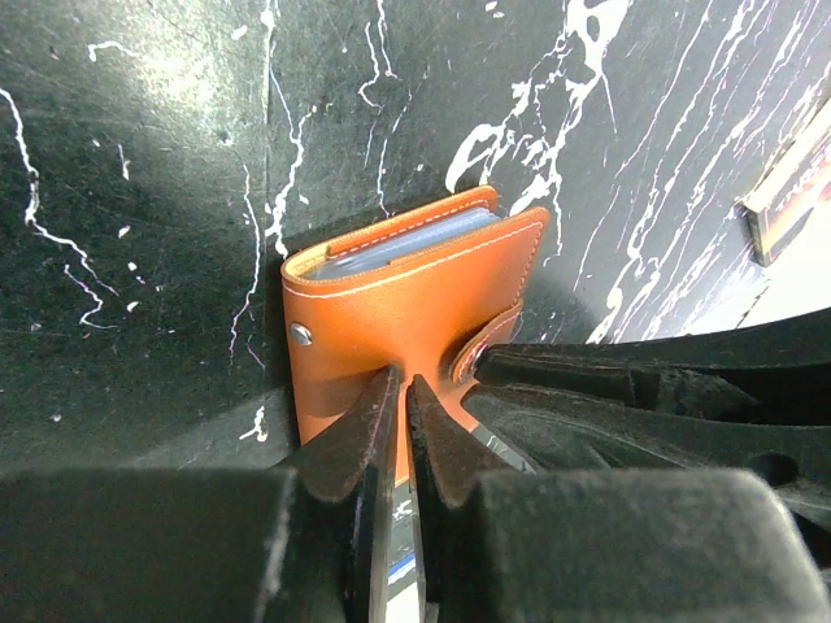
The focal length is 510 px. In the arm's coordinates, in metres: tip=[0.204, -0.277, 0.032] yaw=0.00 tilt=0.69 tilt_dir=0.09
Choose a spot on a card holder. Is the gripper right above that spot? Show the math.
Card holder: at (422, 312)
Going straight down, the gripper lands at: (365, 344)
Gap right in the image ≈ 0.009 m
Gap up in the image ≈ 0.023 m
Image right, in the arm's axes = (cos(yaw), sin(yaw)) = (cos(0.00), sin(0.00)) = (1.000, 0.000)
Image up, in the arm's axes = (-sin(yaw), cos(yaw)) = (0.000, 1.000)
Move = gap right * image right + gap up * image up = 0.009 * (1.000, 0.000) + 0.023 * (0.000, 1.000) = (0.009, 0.023) m
New position = tip + move = (0.204, -0.277) + (0.009, 0.023) = (0.213, -0.254) m
Length of the move = sqrt(0.009^2 + 0.023^2) = 0.025 m
Lined up (within 0.02 m)? 0.025 >= 0.02, so no
